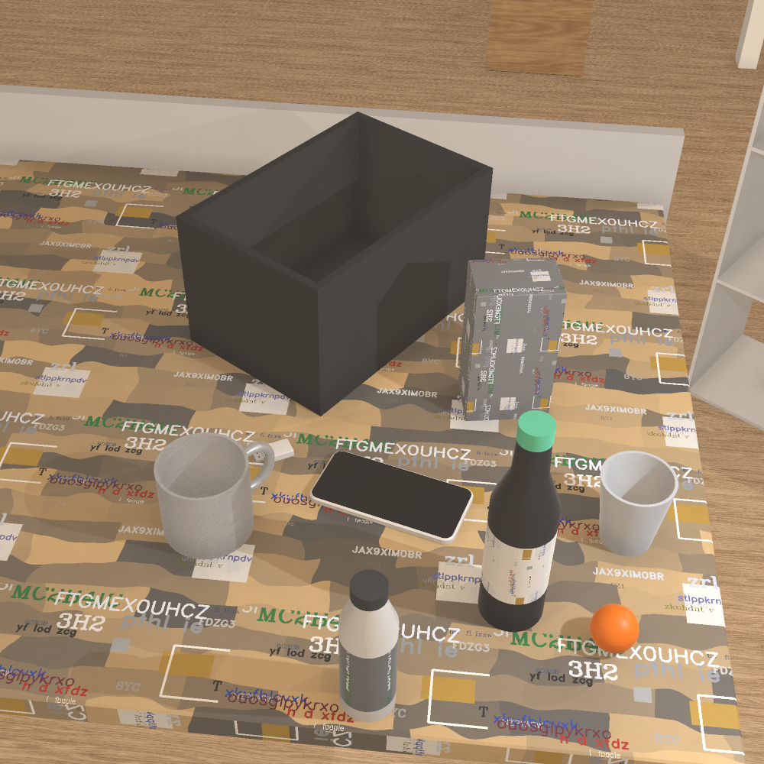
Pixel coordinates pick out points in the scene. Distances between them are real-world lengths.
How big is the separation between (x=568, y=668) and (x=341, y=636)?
0.225 metres

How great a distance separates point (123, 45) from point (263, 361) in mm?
2852

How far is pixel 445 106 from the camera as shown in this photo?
3516mm

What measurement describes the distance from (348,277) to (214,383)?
21.9 cm

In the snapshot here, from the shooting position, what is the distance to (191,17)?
395.4 cm

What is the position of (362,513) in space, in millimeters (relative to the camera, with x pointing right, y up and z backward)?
(-19, -129, -1124)

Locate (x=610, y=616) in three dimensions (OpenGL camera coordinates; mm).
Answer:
(198, -204, -995)

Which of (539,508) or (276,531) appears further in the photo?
(276,531)

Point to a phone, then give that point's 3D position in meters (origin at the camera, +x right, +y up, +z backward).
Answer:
[392,496], at (0.010, -0.114, -1.140)

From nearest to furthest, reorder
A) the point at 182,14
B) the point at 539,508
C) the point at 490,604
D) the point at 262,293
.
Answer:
1. the point at 539,508
2. the point at 490,604
3. the point at 262,293
4. the point at 182,14

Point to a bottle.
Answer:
[368, 649]

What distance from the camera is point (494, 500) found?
3.128 ft

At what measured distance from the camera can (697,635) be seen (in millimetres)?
1032

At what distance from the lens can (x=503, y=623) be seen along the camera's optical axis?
1025 mm

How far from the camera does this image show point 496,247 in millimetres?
1477

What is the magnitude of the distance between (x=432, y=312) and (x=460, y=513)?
0.298 meters

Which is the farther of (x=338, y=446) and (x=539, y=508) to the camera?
(x=338, y=446)

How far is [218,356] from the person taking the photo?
130.8 centimetres

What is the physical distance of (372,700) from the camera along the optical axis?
0.940 meters
